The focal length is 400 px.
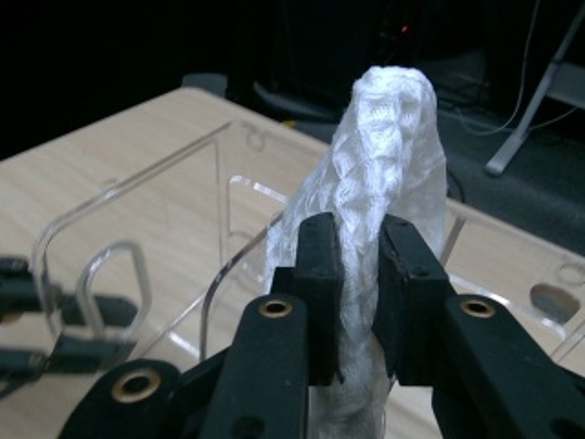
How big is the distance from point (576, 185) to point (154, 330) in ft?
6.165

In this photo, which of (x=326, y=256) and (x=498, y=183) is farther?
(x=498, y=183)

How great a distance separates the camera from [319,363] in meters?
0.078

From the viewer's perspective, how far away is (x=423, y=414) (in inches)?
10.66

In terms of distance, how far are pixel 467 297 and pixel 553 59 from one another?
1.928m

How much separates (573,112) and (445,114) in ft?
1.878

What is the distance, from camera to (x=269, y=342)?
61mm

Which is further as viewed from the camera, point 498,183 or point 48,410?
point 498,183

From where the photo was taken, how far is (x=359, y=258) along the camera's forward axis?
0.092m

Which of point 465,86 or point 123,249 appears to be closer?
point 123,249

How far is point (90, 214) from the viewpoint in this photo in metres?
0.197

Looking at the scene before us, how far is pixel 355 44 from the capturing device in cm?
160.3

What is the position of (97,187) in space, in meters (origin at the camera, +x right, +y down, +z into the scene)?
(-0.201, -0.033, 0.425)

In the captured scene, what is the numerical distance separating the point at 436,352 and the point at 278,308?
31 millimetres

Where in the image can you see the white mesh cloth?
(382,174)

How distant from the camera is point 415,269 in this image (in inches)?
2.96

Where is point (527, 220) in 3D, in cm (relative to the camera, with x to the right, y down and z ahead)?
(87.6, 0.4, 142.3)

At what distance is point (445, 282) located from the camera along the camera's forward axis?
7.2 cm
